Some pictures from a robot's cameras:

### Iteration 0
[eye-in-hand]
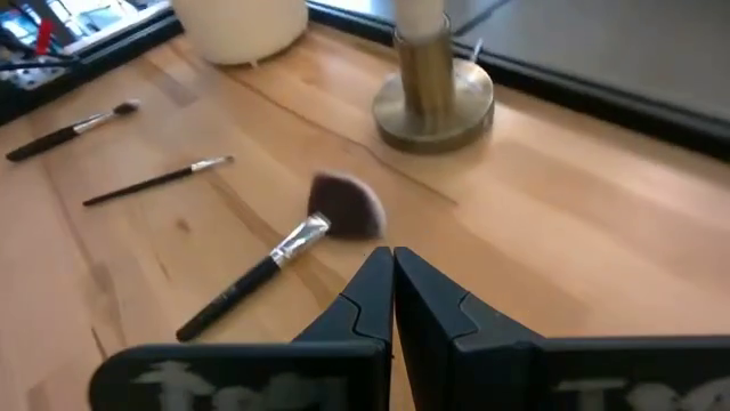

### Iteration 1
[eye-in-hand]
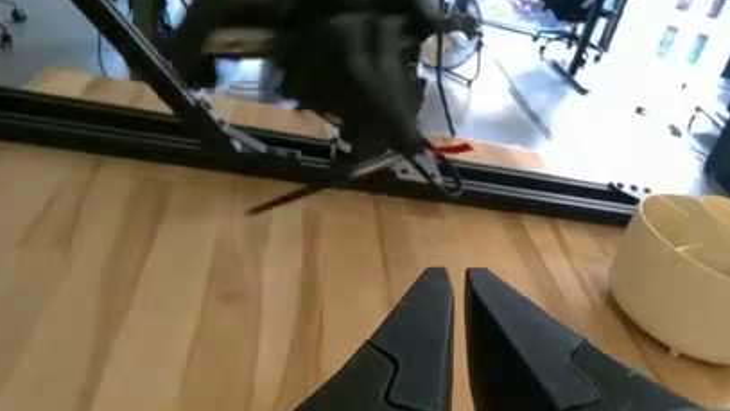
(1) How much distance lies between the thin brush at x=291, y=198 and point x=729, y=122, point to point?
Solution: 3421 mm.
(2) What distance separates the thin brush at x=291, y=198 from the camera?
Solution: 556 mm.
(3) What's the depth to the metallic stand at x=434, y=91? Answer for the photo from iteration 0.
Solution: 275 mm.
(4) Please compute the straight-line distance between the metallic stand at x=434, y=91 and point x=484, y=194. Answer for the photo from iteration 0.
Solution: 85 mm.
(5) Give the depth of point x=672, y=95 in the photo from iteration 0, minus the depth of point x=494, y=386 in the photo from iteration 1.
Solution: 185 mm.
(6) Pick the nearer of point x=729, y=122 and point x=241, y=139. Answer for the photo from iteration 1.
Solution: Point x=241, y=139.
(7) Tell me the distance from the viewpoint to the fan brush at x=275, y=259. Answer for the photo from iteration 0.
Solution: 242 mm.
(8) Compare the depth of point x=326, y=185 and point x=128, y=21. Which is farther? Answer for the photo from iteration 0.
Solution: Point x=128, y=21.
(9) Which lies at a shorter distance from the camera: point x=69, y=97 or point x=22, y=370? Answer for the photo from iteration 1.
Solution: Point x=22, y=370.
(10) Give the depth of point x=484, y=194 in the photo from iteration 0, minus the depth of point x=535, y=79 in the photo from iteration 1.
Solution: -3852 mm.
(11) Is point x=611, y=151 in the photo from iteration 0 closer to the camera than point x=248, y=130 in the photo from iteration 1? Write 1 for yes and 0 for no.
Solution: 1
